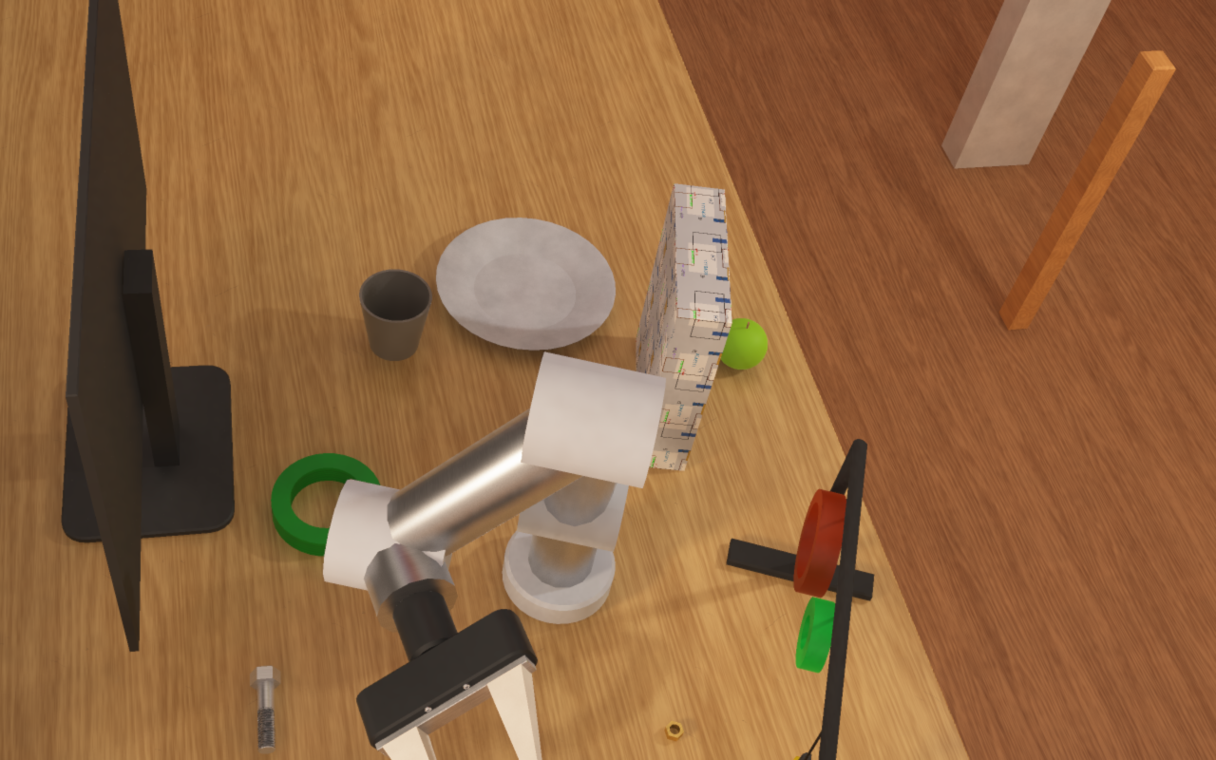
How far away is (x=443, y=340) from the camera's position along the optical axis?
5.368 feet

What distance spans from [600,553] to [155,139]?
2.720ft

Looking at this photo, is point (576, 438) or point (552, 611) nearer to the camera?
point (576, 438)

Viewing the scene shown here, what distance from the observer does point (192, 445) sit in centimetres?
148.1

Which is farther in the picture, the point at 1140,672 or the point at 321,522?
the point at 1140,672

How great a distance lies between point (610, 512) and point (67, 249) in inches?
30.76

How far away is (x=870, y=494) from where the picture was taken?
7.975 ft

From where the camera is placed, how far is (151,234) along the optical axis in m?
1.676

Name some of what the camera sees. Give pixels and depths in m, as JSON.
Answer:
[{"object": "plate", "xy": [525, 283], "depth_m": 1.708}]

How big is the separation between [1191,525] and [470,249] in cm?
150.8

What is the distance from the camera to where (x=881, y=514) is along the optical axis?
7.895 feet

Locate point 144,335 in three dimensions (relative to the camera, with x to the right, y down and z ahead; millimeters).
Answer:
(-435, -41, 1298)

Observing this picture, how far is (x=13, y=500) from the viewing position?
141.9 cm

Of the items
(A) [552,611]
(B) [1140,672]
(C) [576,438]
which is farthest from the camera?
(B) [1140,672]

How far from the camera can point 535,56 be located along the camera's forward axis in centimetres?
199.9

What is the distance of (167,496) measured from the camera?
1436 millimetres

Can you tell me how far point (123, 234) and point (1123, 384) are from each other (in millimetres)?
2019

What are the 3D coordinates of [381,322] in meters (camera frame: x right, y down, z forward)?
(-0.252, -0.064, 1.539)
